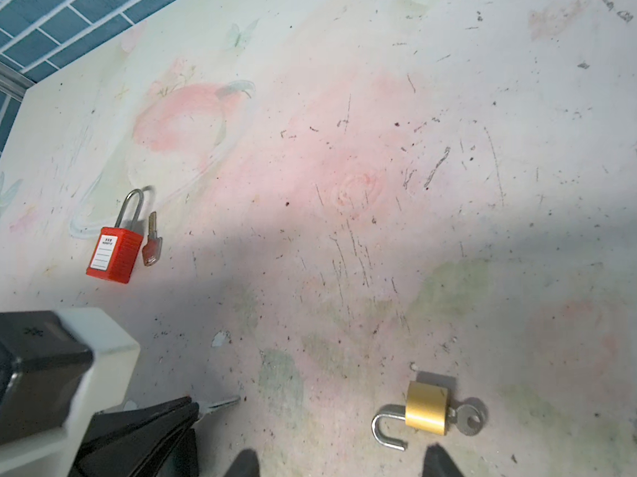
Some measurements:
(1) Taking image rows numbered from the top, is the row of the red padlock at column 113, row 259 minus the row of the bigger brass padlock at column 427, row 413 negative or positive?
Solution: negative
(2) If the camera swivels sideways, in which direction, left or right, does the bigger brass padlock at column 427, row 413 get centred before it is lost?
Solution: right
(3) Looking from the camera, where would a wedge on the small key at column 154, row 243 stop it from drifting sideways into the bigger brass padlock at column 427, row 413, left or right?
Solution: right
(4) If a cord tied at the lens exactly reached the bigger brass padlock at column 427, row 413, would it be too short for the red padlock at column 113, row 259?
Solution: yes
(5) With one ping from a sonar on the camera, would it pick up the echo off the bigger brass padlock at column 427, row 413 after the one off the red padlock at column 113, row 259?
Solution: no
